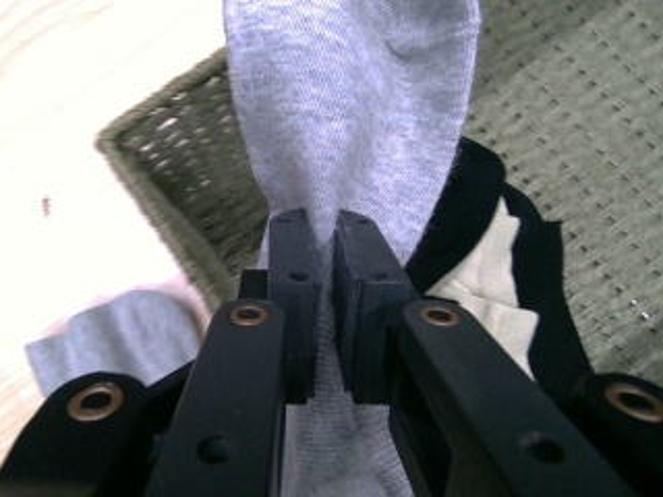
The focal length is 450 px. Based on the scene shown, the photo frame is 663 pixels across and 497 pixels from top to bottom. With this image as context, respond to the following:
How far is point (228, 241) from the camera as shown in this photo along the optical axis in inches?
10.77

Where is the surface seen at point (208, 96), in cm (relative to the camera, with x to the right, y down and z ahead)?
(-5.3, -6.5, 18.9)

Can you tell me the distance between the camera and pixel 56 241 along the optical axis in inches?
10.94

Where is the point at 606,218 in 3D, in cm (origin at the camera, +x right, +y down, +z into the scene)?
(16.3, -1.8, 28.5)

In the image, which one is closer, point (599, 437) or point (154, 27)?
point (599, 437)

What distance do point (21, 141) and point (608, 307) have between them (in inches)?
15.27

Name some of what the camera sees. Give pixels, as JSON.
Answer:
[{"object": "grey sock", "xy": [347, 125]}]

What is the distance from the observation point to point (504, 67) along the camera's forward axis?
11.90 inches

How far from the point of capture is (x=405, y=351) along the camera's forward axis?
7.6 cm

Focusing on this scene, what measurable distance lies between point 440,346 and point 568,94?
0.289 m

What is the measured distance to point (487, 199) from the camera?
25.2 centimetres

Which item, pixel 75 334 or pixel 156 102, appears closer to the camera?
pixel 156 102

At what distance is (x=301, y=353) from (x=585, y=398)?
0.148ft

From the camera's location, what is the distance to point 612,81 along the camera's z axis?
11.89 inches

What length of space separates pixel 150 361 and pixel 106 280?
60mm

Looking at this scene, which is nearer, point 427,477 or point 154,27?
point 427,477

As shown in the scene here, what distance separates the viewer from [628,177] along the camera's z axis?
290 mm

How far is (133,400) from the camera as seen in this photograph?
0.189ft
